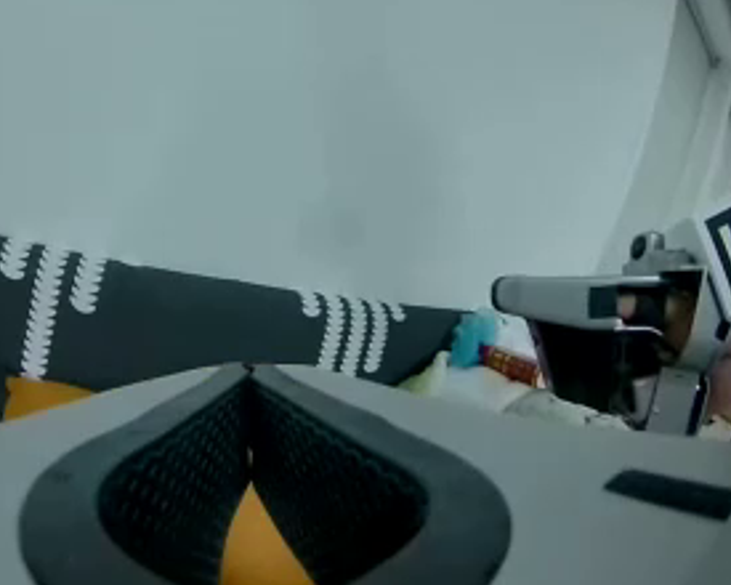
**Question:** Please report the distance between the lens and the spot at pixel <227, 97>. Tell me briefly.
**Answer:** Somewhere near 613mm.

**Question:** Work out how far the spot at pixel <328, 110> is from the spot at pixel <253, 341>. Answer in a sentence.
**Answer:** It comes to 493mm.

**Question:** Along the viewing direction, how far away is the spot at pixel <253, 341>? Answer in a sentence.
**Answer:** It's about 807mm away.

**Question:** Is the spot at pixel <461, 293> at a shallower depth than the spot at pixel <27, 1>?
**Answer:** No

